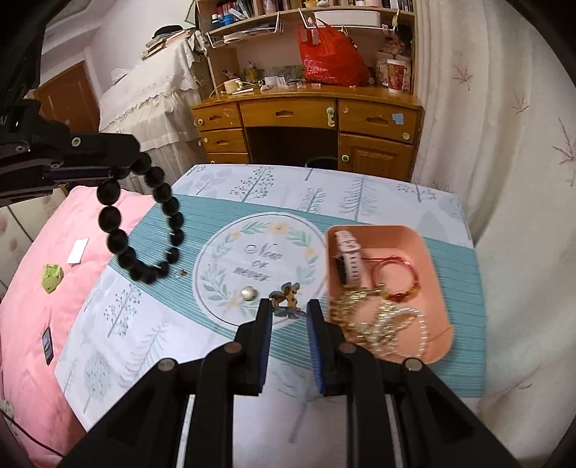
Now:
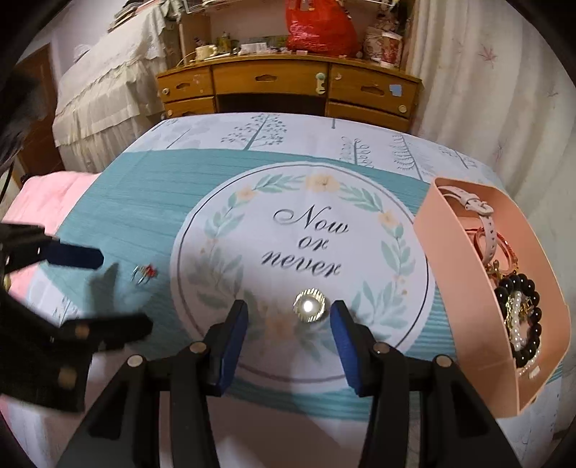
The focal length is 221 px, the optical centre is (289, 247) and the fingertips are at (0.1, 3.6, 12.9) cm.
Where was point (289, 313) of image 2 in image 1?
[238, 296]
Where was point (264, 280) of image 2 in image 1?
[232, 280]
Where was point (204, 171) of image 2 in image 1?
[216, 216]
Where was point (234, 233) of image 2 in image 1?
[224, 257]
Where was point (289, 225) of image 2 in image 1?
[251, 253]
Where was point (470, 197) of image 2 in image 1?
[346, 240]
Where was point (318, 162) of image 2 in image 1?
[282, 212]
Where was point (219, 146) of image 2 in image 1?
[228, 198]
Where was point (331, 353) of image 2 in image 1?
[251, 315]
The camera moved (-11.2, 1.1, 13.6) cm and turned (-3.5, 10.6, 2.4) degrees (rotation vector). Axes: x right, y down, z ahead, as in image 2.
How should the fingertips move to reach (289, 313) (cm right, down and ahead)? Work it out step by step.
Same point in image 1: (238, 296)
Lens distortion: small
Corrected for the turn = (238, 296) rotated by (3.5, -10.6, -2.4) degrees = (195, 288)
Shift in x = 195 - 289 = -94 px
Pixels from centre = 195 - 289 = -94 px
Depth = (focal length * move right - pixels from centre * move ahead) / shift = (221 * (-11.2) - (-94) * 13.6) / (-94) = (-2475.2 - (-1278.4)) / (-94) = -1196.8 / (-94) = 12.7 cm
Right of the camera = (x - centre x) * depth / focal length = (289 - 289) * 12.7 / 221 = 0.0 cm
Down from the camera = (y - centre y) * depth / focal length = (313 - 247) * 12.7 / 221 = 3.8 cm
From the fingertips = (right, down, depth) - fingertips = (0.0, 3.8, 12.7) - (0.1, 3.6, 12.9) = (-0.1, 0.2, -0.2) cm
Between the fingers? yes
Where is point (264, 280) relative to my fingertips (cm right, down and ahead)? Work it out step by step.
Same point in image 1: (232, 280)
Lens distortion: small
Corrected for the turn = (232, 280) rotated by (3.5, -10.6, -2.4) degrees = (188, 271)
Shift in x = 188 - 264 = -76 px
Pixels from centre = 188 - 289 = -101 px
Depth = (focal length * move right - pixels from centre * move ahead) / shift = (221 * (-11.2) - (-101) * 13.6) / (-76) = (-2475.2 - (-1373.6)) / (-76) = -1101.6 / (-76) = 14.5 cm
Right of the camera = (x - centre x) * depth / focal length = (264 - 289) * 14.5 / 221 = -1.6 cm
Down from the camera = (y - centre y) * depth / focal length = (280 - 247) * 14.5 / 221 = 2.2 cm
From the fingertips = (right, down, depth) - fingertips = (-1.6, 2.2, 14.5) - (0.1, 3.6, 12.9) = (-1.7, -1.4, 1.6) cm
Between the fingers? no
